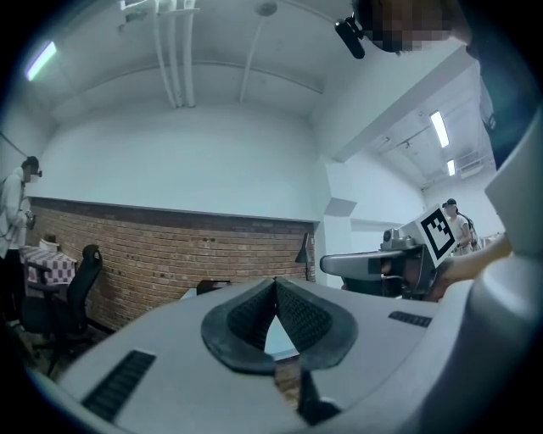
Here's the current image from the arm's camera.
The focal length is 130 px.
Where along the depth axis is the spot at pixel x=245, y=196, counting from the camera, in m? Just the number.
1.149
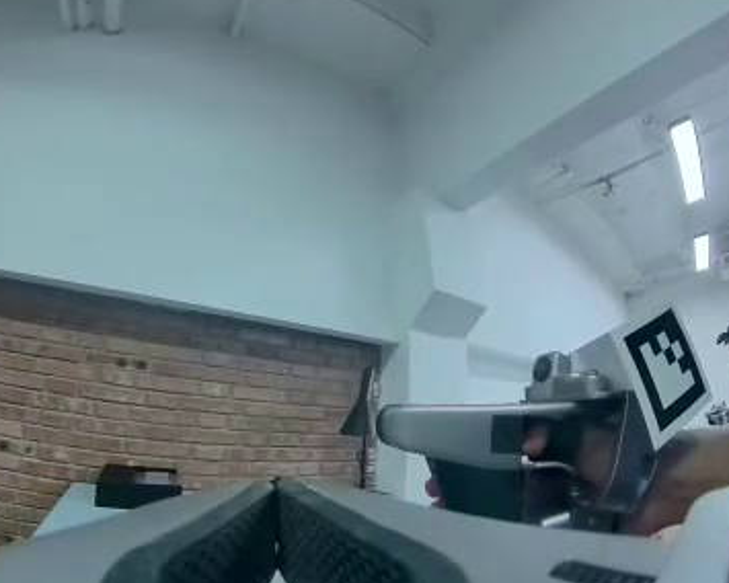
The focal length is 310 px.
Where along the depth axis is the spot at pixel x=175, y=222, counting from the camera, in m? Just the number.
0.974
